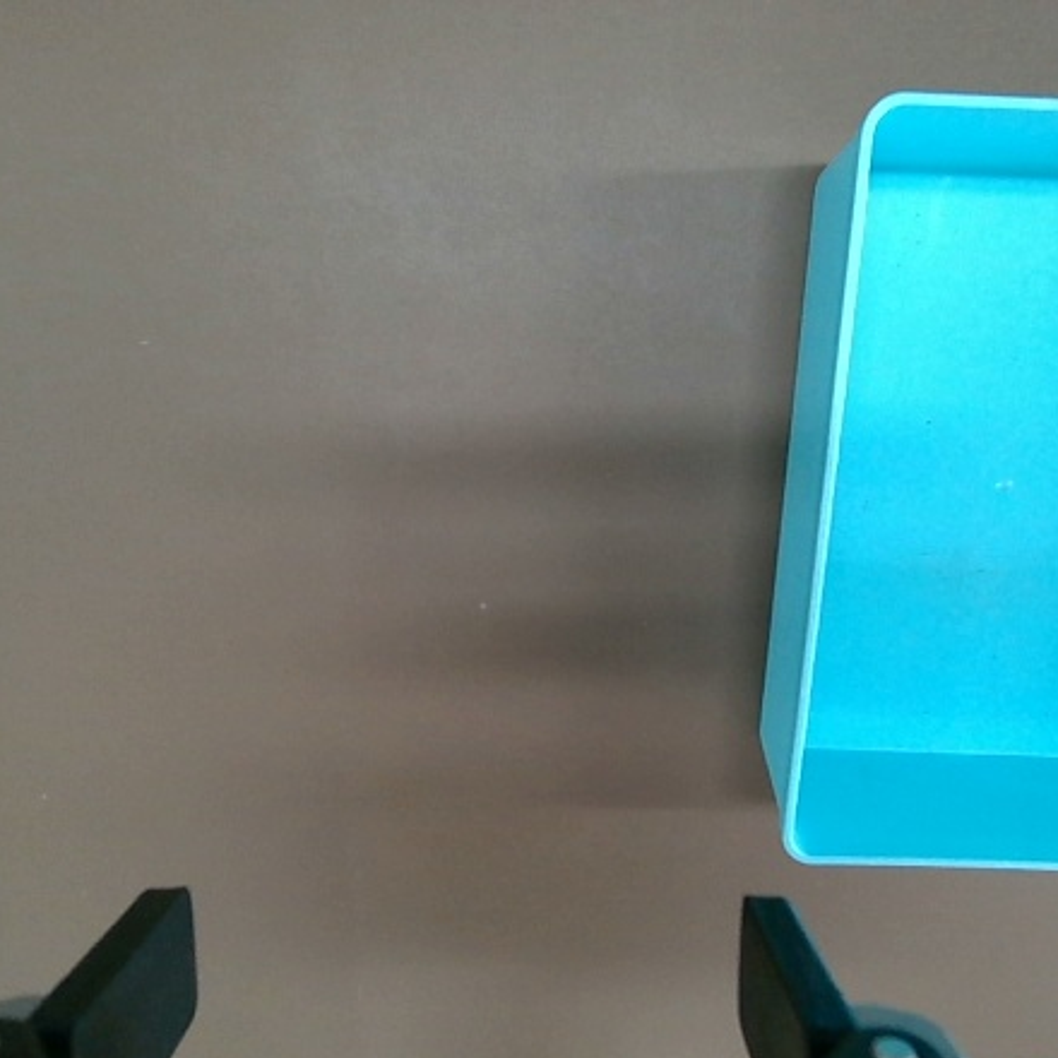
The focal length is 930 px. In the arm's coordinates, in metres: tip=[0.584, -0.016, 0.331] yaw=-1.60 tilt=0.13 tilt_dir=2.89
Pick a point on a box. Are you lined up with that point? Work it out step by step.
Box: pixel (1037, 479)
Going straight down, the gripper lands at: (528, 539)
Error right in the image: about 0.261 m
Error up in the image: about 0.030 m
Image right, in the arm's axes = (cos(yaw), sin(yaw)) = (cos(-1.60), sin(-1.60)) = (-0.029, -1.000)
Image up, in the arm's axes = (-sin(yaw), cos(yaw)) = (1.000, -0.029)
Move = error right * image right + error up * image up = 0.261 * (-0.029, -1.000) + 0.030 * (1.000, -0.029) = (0.022, -0.262) m
Goal = tip + move = (0.584, -0.016) + (0.022, -0.262) = (0.606, -0.278) m
Length of the move = sqrt(0.022^2 + (-0.262)^2) = 0.263 m
Lined up (within 0.02 m)? 0.263 >= 0.02, so no
